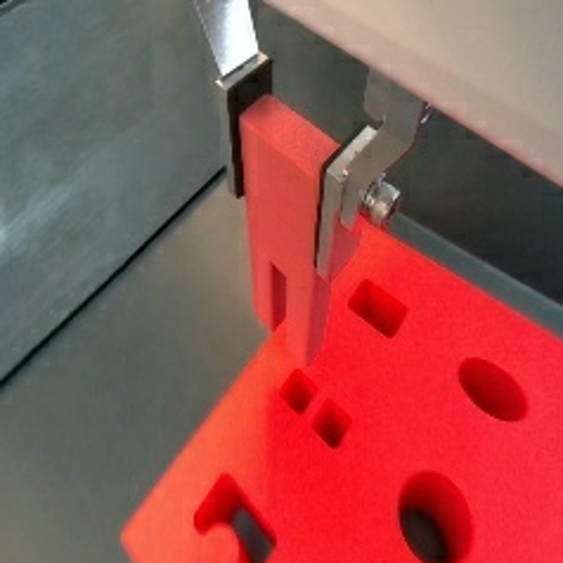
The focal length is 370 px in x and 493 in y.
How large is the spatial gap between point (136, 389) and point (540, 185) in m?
0.329

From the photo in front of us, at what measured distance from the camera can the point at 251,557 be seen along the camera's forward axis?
223 mm

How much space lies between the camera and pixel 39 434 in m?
0.280

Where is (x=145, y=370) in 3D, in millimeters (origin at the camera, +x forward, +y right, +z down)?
(301, -113, 55)

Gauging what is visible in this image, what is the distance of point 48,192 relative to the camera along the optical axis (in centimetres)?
33.7

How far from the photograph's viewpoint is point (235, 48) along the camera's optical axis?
4.95 inches

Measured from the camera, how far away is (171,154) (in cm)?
39.3

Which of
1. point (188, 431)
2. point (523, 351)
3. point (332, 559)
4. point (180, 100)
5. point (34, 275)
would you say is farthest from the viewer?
point (180, 100)

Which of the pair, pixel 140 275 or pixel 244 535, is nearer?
pixel 244 535

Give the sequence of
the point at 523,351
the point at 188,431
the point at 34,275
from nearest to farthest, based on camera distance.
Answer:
the point at 523,351 < the point at 188,431 < the point at 34,275

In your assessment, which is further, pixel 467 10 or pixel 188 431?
pixel 188 431

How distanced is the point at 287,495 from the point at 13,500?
210 millimetres

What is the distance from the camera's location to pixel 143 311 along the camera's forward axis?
332 millimetres

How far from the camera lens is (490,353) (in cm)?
22.5

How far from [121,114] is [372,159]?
1.126 ft

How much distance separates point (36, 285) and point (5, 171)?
0.269 feet

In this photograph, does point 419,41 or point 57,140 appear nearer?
point 419,41

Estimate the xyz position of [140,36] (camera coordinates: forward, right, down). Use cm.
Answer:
(39.4, -15.2, -19.8)

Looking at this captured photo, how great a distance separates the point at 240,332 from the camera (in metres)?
0.310

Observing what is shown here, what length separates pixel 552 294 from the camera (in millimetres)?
293

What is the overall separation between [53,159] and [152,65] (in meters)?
0.129

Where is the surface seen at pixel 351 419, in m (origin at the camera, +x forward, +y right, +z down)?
(0.213, 0.040, 0.060)

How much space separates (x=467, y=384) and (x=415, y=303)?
49 mm
